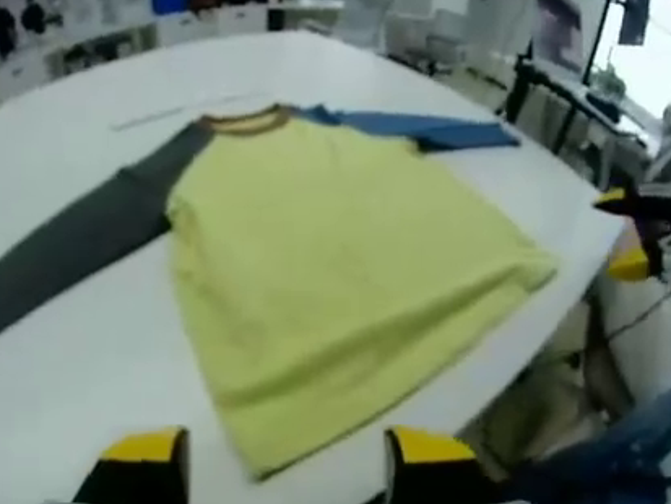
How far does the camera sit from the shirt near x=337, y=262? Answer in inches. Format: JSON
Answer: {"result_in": 11.5}
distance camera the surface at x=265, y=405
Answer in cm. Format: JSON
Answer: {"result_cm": 20.0}
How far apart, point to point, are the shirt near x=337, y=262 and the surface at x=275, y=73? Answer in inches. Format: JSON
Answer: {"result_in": 21.9}
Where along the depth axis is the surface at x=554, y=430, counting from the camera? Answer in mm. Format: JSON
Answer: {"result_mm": 948}
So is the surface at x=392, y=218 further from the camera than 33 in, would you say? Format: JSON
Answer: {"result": false}
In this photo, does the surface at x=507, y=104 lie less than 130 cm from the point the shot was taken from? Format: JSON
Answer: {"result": true}
